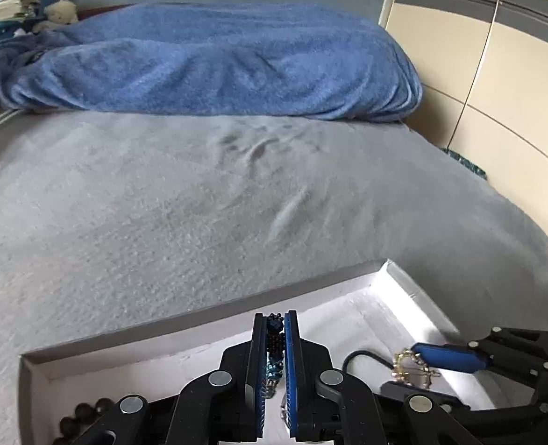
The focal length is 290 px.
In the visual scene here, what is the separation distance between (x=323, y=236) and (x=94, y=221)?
0.824ft

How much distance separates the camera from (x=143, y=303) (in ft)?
0.667

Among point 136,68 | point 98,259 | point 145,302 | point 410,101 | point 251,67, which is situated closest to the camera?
point 145,302

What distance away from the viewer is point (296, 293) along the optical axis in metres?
0.200

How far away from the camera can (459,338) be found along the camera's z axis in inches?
6.95

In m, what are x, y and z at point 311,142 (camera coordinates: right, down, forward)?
(0.076, -0.164, 0.565)

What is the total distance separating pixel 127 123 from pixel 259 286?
49.4 centimetres

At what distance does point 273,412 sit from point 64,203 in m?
0.316

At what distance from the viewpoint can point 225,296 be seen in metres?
0.226

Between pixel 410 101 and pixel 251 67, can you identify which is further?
pixel 410 101

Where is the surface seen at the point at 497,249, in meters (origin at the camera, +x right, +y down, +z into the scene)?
(0.372, 0.034, 0.371)

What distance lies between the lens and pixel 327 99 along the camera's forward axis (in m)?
0.734

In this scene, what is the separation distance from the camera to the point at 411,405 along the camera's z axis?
0.191 feet

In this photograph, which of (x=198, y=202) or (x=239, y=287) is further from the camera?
(x=198, y=202)

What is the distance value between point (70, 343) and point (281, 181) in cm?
32.2

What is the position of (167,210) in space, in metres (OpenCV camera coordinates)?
(-0.116, -0.015, 0.300)

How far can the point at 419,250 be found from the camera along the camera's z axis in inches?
12.96

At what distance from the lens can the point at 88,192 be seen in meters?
0.302

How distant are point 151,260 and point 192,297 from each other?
5.6cm

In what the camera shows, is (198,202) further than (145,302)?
Yes

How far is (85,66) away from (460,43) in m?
1.587

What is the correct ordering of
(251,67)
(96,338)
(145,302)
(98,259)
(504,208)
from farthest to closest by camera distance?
(251,67)
(504,208)
(98,259)
(145,302)
(96,338)

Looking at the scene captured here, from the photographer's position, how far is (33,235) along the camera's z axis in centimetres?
22.7
